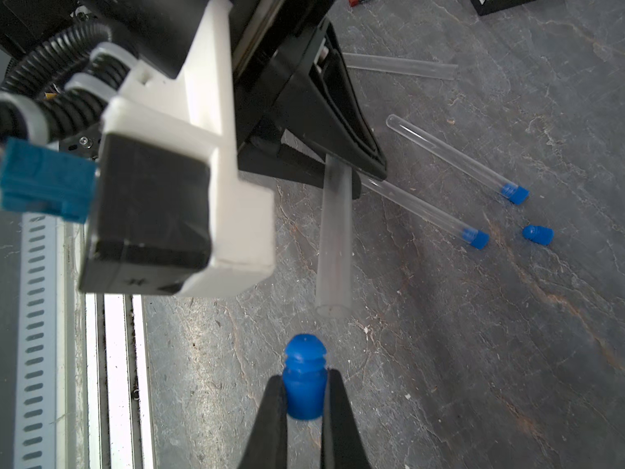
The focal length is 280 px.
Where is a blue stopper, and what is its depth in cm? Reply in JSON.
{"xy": [304, 377], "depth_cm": 9.2}
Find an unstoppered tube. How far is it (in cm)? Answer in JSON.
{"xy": [400, 67], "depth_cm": 34.6}
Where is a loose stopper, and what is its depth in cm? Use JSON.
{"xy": [537, 235], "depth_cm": 27.8}
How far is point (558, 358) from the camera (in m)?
0.259
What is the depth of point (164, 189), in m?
0.063
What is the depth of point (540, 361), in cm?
25.9
